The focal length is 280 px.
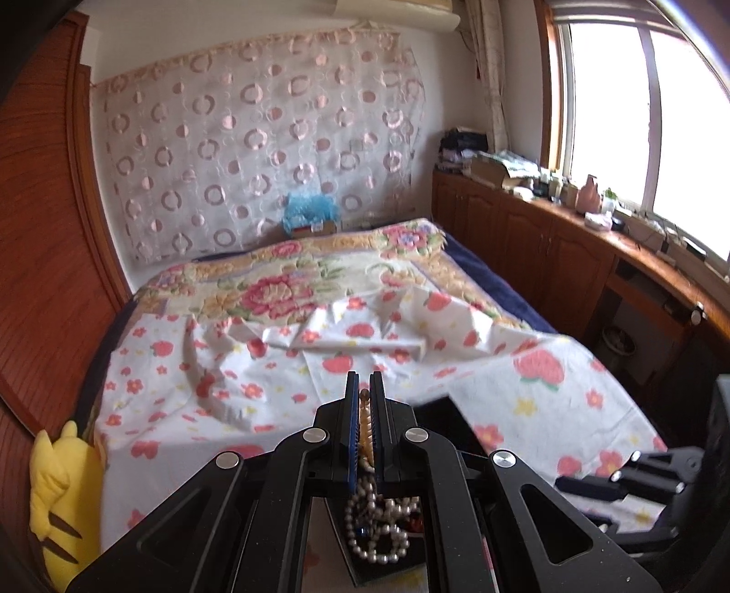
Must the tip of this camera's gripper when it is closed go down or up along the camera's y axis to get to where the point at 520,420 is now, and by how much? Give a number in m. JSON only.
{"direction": "down", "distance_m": 0.088}

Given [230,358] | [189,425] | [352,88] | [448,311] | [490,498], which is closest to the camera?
[490,498]

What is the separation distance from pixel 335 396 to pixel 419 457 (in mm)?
563

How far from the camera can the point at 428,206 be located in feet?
7.019

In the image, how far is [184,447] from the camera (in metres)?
0.237

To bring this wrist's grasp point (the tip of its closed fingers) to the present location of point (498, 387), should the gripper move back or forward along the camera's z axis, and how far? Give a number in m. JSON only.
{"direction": "forward", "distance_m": 0.171}

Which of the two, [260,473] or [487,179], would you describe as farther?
[487,179]

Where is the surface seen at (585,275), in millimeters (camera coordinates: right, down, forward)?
(1034, -162, 1008)

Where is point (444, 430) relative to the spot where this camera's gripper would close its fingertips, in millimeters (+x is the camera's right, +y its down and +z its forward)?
(73, 75, 102)

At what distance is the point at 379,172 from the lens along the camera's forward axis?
1.842 meters

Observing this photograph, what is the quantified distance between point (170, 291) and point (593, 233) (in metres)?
1.842

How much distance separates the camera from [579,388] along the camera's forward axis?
283mm

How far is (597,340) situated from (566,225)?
0.663 metres

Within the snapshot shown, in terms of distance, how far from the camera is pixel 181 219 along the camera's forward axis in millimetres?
1565

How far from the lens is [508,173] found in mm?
1306

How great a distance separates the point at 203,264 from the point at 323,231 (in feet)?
2.666

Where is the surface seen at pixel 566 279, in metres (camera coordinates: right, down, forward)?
(1.001, -0.153, 1.122)

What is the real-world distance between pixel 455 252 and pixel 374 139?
1114 millimetres

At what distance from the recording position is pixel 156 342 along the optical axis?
701 mm

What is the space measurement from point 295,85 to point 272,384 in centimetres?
178.3

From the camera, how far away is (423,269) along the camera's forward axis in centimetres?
110.0

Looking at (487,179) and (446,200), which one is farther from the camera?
(446,200)

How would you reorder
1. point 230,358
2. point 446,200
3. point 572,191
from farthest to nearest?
point 446,200 → point 572,191 → point 230,358

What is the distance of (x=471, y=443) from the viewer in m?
0.199

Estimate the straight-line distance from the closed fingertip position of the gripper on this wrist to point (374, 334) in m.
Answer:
0.660

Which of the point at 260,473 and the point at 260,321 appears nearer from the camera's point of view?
the point at 260,473

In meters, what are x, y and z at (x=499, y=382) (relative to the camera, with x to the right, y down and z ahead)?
(0.165, 0.088, 0.307)
